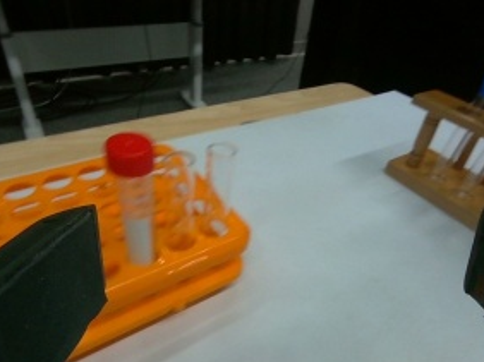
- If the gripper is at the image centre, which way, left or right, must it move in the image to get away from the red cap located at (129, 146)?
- Right
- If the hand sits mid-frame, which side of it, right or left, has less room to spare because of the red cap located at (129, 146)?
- Left
